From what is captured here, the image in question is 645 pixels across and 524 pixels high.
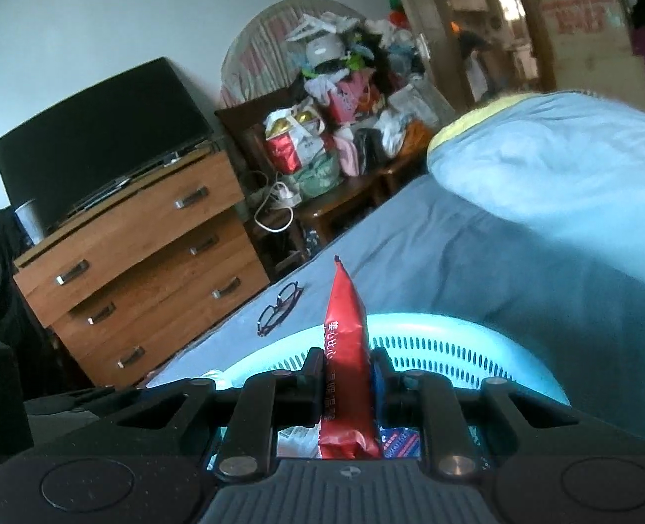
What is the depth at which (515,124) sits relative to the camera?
0.741 meters

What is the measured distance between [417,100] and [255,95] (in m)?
0.853

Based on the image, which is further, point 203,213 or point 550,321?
point 203,213

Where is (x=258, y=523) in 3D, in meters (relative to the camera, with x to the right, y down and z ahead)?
(-0.010, 0.037, 0.043)

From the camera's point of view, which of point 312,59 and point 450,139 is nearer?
point 450,139

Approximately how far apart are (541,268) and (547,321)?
126mm

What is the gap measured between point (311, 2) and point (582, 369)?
2.185 m

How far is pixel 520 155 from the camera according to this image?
26.57 inches

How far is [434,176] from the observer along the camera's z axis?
3.187 feet

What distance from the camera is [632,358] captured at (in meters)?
0.307

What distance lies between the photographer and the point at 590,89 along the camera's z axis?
42.18 inches

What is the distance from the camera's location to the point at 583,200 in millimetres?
469

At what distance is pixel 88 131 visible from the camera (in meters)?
1.200

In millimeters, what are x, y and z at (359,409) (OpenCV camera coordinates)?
(11, 46, 110)

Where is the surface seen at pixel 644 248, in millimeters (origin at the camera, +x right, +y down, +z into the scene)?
(434, -21, 366)

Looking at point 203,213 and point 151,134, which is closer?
point 203,213

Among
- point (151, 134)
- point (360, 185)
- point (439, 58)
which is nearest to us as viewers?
point (151, 134)

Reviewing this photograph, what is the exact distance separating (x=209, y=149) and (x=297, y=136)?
17.00 inches

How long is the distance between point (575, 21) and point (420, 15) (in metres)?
1.075

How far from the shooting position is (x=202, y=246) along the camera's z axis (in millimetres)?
1261

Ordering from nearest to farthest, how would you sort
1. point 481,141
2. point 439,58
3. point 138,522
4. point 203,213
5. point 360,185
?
1. point 138,522
2. point 481,141
3. point 203,213
4. point 360,185
5. point 439,58

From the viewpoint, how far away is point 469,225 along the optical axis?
0.708 meters

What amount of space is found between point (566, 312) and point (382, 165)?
1344 millimetres
